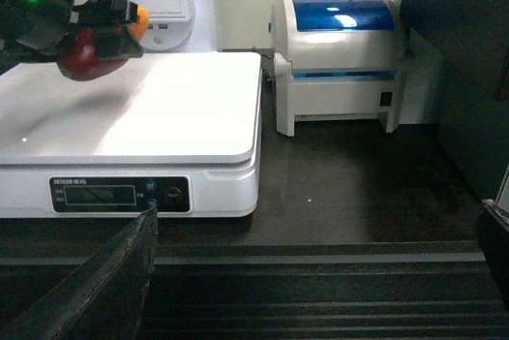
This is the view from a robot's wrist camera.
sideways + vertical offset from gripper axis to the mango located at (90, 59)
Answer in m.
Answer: You'd move 0.184 meters to the left and 0.052 meters down.
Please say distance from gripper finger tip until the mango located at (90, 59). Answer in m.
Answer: The mango located at (90, 59) is 0.325 meters away.
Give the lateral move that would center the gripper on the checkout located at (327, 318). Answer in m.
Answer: 0.045 meters to the right, roughly.
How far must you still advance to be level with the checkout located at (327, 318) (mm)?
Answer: About 188 millimeters.
